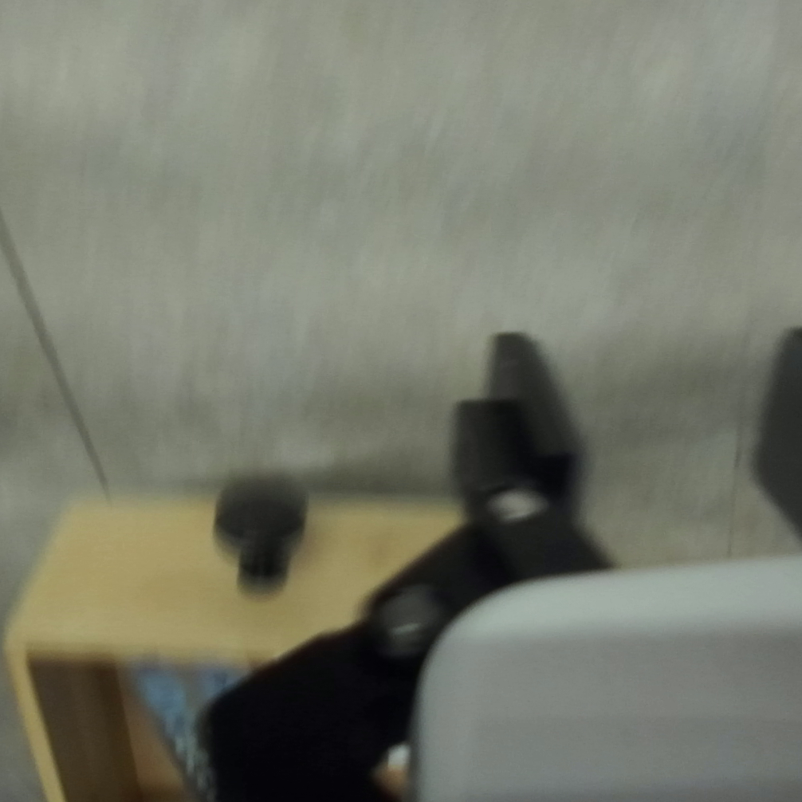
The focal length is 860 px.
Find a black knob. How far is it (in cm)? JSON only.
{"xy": [259, 510], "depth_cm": 28.5}
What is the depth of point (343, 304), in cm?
37.3
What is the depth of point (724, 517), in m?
0.423
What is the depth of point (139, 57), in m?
0.322
